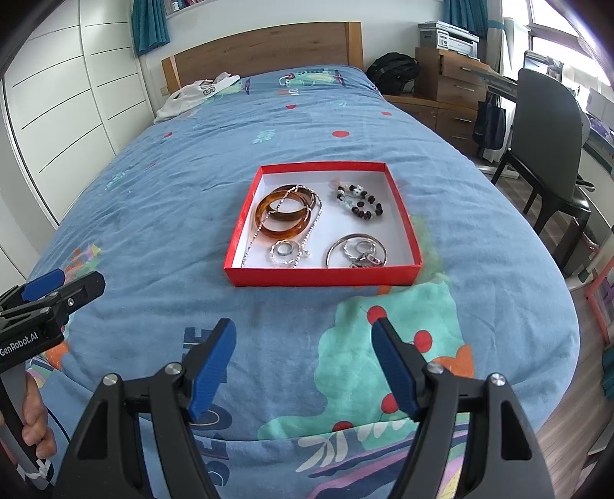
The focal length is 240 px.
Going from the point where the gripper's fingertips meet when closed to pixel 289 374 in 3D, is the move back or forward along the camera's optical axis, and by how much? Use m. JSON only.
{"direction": "forward", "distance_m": 0.063}

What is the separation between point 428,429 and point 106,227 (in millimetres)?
592

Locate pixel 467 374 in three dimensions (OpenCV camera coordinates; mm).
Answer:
(149, 105, 157)

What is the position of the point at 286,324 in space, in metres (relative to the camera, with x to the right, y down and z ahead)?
(-0.017, 0.065, 0.225)

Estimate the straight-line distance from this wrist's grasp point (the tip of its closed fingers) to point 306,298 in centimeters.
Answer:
11.2

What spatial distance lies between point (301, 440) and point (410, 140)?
0.596 meters

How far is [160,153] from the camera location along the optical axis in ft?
1.999

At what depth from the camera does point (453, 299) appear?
207 mm

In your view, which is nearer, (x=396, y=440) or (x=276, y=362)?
(x=396, y=440)

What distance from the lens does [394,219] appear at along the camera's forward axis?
297 millimetres

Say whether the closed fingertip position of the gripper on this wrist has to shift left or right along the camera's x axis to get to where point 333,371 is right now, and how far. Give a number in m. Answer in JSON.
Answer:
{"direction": "right", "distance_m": 0.025}

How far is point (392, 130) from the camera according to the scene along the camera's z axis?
1.727ft

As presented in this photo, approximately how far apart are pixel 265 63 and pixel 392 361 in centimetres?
191.0

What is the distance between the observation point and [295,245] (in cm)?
29.0

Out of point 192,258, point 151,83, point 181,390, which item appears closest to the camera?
point 181,390

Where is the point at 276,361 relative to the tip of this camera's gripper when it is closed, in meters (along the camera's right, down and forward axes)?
(-0.027, 0.057, 0.072)

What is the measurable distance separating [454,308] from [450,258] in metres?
0.067

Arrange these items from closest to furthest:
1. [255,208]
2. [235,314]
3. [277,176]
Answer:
[235,314] → [255,208] → [277,176]

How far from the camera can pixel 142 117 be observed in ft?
4.448

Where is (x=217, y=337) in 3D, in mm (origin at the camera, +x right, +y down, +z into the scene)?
(-38, 35, 94)

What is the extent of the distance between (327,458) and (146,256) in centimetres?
35.8

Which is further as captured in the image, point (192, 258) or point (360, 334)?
point (192, 258)

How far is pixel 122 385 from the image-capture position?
0.057 meters

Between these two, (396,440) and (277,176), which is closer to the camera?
(396,440)

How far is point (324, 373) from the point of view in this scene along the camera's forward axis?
18.9 centimetres

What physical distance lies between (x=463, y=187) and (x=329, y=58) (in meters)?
1.606

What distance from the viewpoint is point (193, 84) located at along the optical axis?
1132mm
